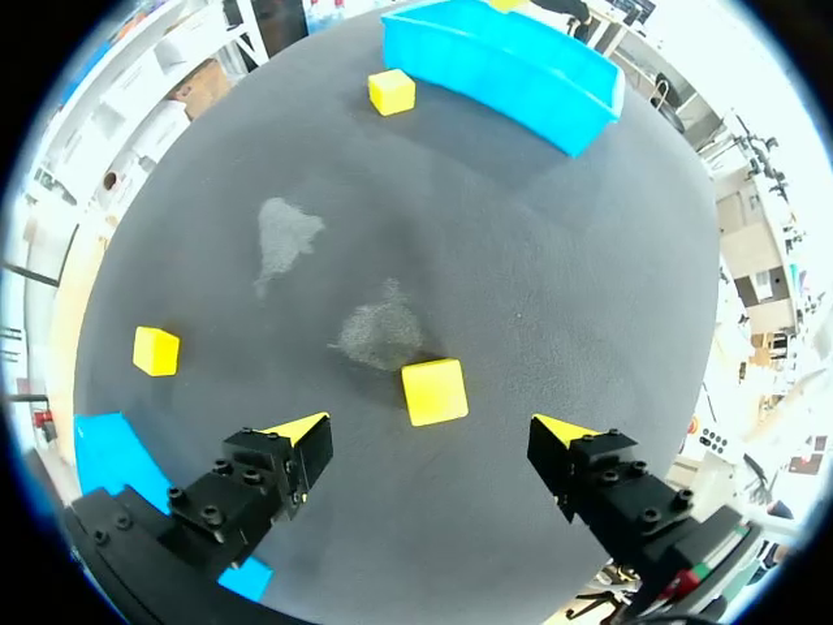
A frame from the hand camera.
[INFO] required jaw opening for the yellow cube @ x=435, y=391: 29 mm.
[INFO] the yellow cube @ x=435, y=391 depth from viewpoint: 132 mm.
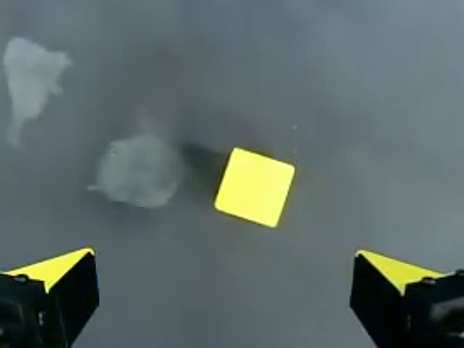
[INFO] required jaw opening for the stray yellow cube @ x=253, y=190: 30 mm.
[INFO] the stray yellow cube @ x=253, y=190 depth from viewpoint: 159 mm.
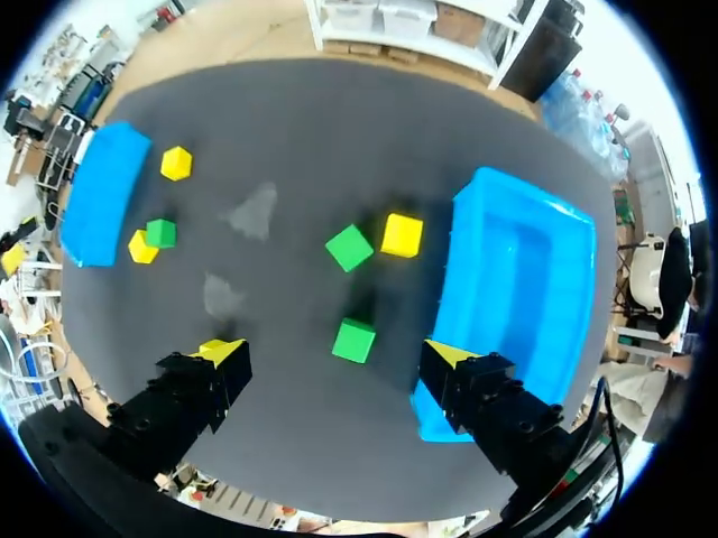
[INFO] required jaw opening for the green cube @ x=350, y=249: 28 mm.
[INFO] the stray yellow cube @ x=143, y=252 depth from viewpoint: 215 mm.
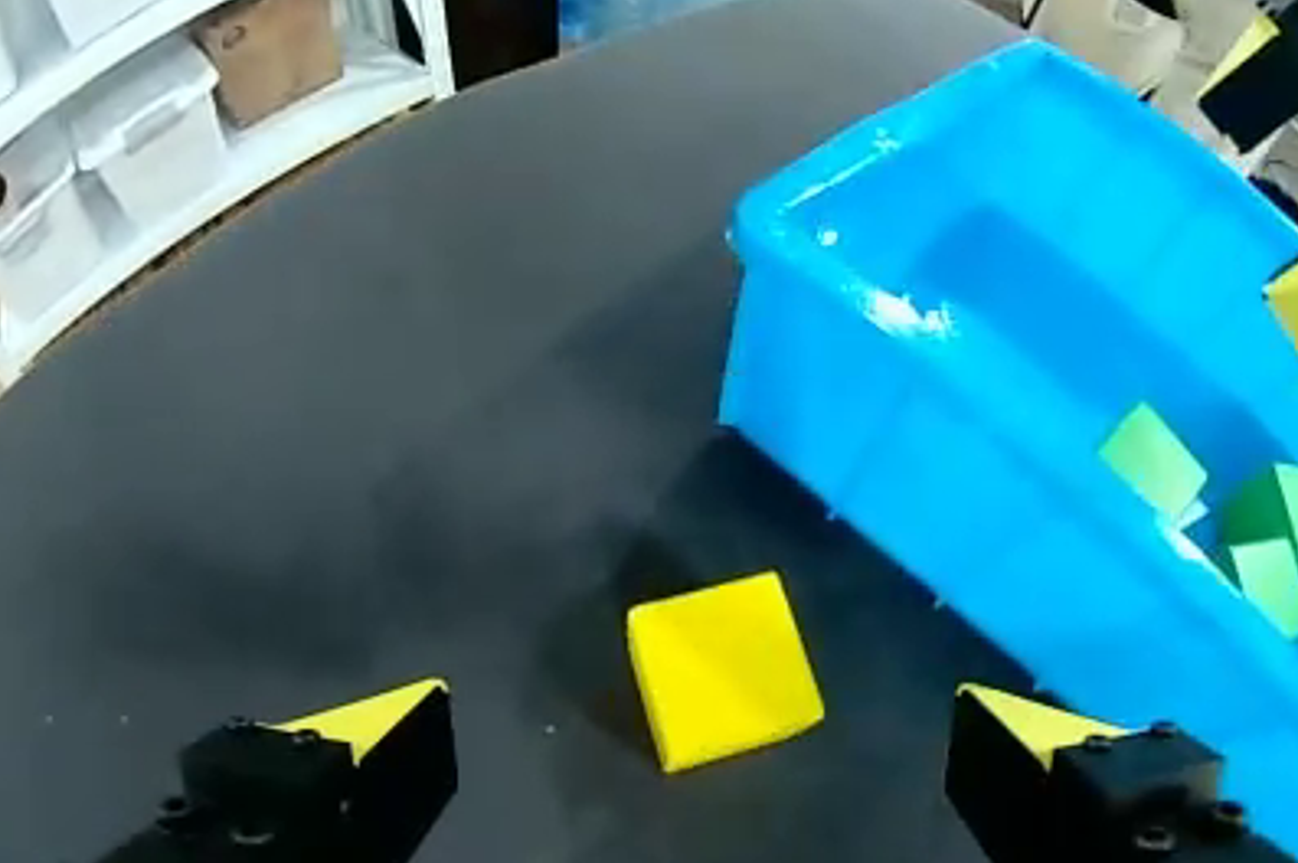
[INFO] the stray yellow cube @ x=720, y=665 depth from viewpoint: 122 mm.
